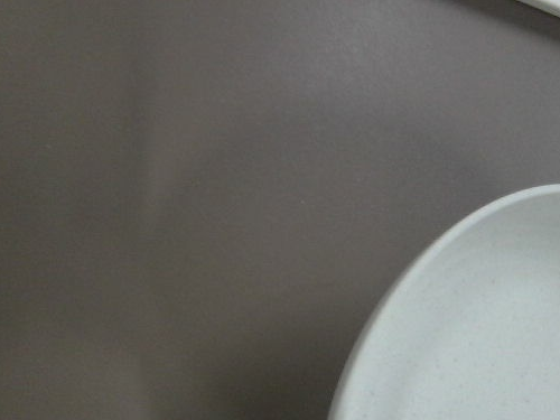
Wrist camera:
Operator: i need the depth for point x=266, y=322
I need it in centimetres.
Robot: Depth: 22.5 centimetres.
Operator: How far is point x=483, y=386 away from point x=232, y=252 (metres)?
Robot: Estimated: 0.113 metres.
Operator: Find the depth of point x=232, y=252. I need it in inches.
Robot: Close to 8.8 inches.
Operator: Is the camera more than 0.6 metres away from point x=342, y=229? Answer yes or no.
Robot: no
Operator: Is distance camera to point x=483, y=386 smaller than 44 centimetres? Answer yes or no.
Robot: yes
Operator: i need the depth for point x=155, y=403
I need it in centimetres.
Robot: 20.8 centimetres from the camera.
